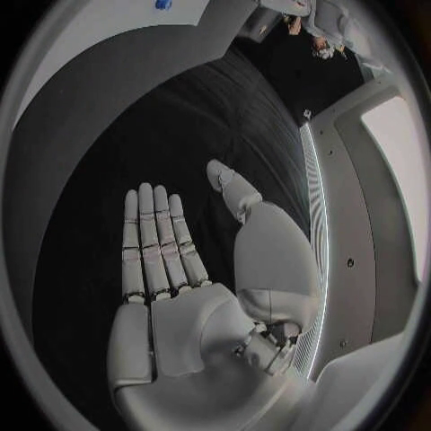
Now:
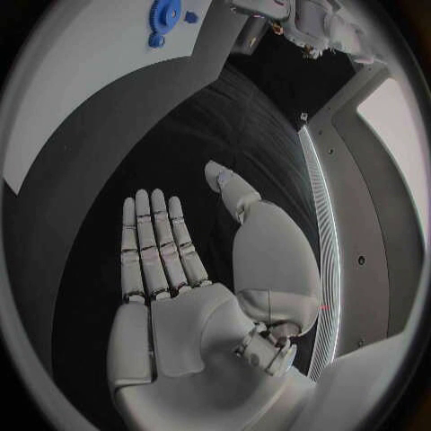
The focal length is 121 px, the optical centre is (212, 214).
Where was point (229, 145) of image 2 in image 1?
[228, 126]
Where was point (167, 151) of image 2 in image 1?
[163, 124]
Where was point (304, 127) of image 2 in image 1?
[306, 124]
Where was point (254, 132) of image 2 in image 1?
[255, 118]
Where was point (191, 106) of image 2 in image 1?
[192, 83]
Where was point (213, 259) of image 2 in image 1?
[202, 238]
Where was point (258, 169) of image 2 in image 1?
[255, 155]
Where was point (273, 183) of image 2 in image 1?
[269, 172]
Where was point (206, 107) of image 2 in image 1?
[208, 86]
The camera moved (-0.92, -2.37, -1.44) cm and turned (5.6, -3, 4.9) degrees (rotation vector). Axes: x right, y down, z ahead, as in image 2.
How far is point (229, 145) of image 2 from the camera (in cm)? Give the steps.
Match in image 1: (228, 126)
Lens distortion: too large to triangulate
Depth by eye ~ 80.7 cm
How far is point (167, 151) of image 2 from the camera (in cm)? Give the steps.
Match in image 1: (163, 124)
Lens distortion: too large to triangulate
Depth by eye ~ 58.3 cm
